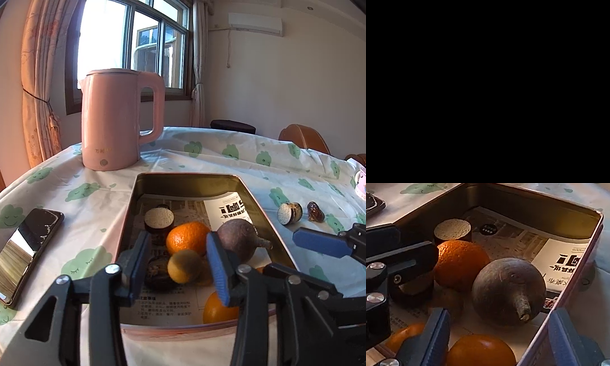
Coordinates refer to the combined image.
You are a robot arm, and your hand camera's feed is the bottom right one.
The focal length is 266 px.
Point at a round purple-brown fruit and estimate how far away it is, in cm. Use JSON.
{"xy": [508, 292], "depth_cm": 15.4}
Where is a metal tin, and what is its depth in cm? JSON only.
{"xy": [584, 261], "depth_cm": 18.1}
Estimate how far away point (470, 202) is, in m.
0.298
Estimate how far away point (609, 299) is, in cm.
20.2
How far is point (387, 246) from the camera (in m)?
0.173
